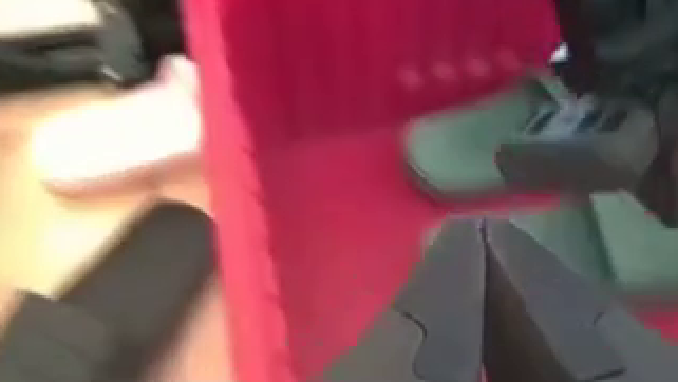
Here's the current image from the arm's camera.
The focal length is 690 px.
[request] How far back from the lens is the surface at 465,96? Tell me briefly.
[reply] I'd estimate 24.9 inches.
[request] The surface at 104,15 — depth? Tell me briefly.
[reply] Looks like 28.5 inches.
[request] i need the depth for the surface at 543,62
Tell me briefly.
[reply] Approximately 24.1 inches.
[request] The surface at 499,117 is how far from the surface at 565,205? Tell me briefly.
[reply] About 4.4 inches apart.
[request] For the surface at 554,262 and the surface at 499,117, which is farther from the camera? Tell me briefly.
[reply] The surface at 499,117 is further.
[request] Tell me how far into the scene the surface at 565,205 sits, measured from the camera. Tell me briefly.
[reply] Roughly 21.9 inches from the viewpoint.
